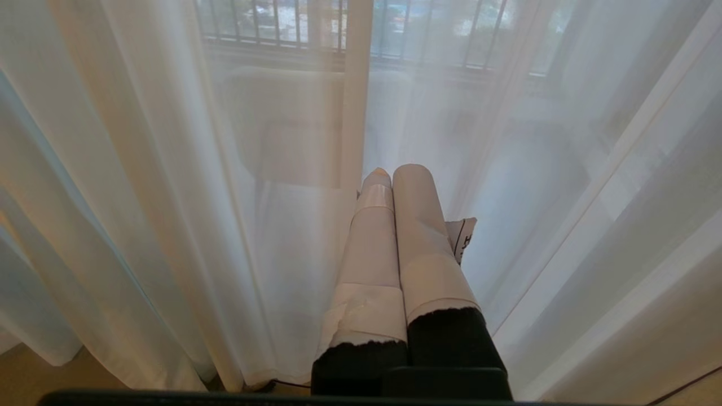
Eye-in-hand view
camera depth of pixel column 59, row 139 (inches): 19.8
